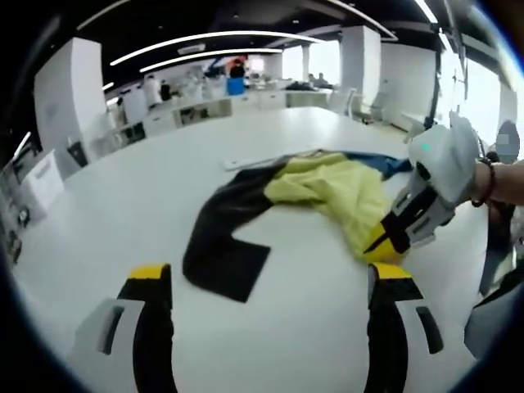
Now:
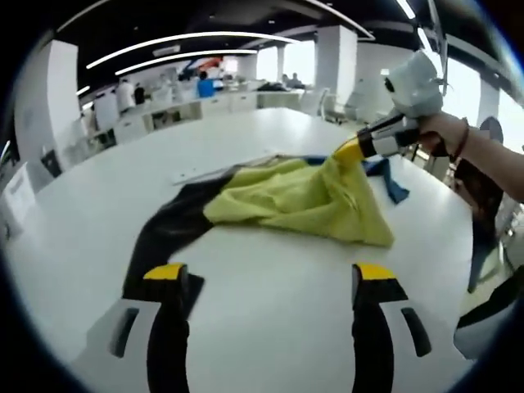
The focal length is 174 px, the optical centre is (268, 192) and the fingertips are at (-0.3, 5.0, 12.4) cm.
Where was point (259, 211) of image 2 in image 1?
[313, 194]
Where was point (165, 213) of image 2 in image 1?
[225, 194]
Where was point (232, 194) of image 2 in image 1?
[289, 179]
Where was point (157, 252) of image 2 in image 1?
[220, 229]
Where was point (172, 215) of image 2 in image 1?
[231, 197]
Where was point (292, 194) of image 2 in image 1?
[339, 182]
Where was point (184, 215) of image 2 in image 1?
[244, 196]
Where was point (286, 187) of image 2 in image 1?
[333, 176]
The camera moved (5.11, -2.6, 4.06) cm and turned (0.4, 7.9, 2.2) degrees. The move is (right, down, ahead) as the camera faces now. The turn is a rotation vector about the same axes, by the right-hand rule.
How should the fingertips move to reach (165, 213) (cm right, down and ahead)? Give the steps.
Match in image 1: (225, 194)
Lens distortion: too large to triangulate
Depth by eye ≈ 24.6 cm
Right of the camera ≈ -16.7 cm
Down from the camera ≈ 3.4 cm
From the fingertips = (right, down, depth) − fingertips = (-16.7, 3.4, 24.6) − (-0.3, 5.0, 12.4) = (-16.4, -1.6, 12.2) cm
Between the fingers? no
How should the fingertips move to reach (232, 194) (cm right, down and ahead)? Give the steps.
Match in image 1: (289, 179)
Lens distortion: small
Without the rotation = (289, 179) rotated by (-0.4, -7.9, -2.2) degrees = (264, 180)
Disparity in x = 264 − 232 = 32 px
Pixels from centre = 264 − 268 = -4 px
Depth = (focal length × move right − pixels from centre × move ahead) ÷ disparity = (174 × 5.11 − (-4) × 4.06) ÷ 32 = (889.14 − (-16.24)) ÷ 32 = 905.38 ÷ 32 = 28.3 cm
Right of the camera = (x − centre x) × depth ÷ focal length = (232 − 268) × 28.3 ÷ 174 = -5.9 cm
Down from the camera = (y − centre y) × depth ÷ focal length = (194 − 192) × 28.3 ÷ 174 = 0.3 cm
From the fingertips = (right, down, depth) − fingertips = (-5.9, 0.3, 28.3) − (-0.3, 5.0, 12.4) = (-5.6, -4.7, 15.9) cm
Between the fingers? no
